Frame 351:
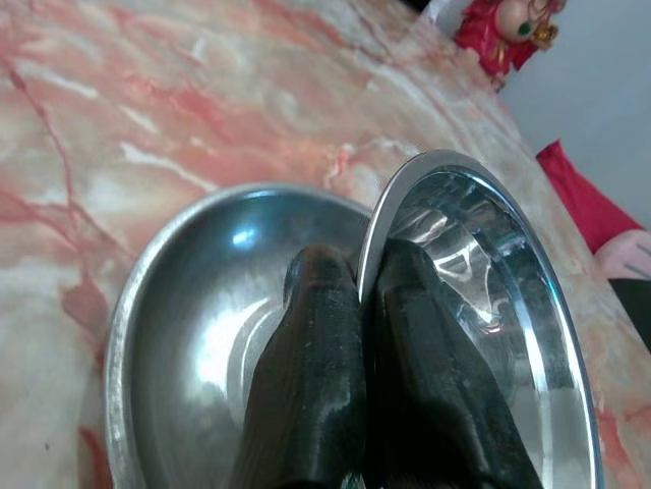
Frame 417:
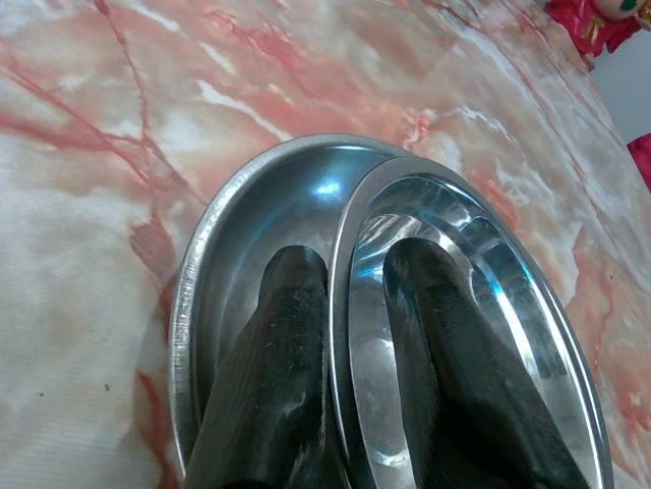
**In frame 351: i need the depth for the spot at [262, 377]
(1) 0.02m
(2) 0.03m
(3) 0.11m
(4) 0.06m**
(4) 0.06m

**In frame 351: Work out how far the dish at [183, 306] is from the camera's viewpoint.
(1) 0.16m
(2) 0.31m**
(1) 0.16m

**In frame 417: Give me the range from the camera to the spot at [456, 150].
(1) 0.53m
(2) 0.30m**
(2) 0.30m

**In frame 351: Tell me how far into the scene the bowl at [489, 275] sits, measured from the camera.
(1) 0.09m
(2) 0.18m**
(2) 0.18m

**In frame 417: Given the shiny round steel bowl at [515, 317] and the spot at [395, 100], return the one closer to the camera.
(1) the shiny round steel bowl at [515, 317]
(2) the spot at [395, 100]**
(1) the shiny round steel bowl at [515, 317]

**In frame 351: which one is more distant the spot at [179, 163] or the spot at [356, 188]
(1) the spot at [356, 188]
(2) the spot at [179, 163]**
(1) the spot at [356, 188]

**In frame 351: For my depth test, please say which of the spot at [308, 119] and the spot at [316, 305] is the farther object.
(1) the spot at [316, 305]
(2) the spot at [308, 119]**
(2) the spot at [308, 119]

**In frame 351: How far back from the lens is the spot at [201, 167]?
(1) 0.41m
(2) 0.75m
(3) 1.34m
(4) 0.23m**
(4) 0.23m

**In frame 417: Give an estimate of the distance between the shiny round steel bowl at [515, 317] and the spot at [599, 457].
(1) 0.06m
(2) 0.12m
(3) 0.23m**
(1) 0.06m

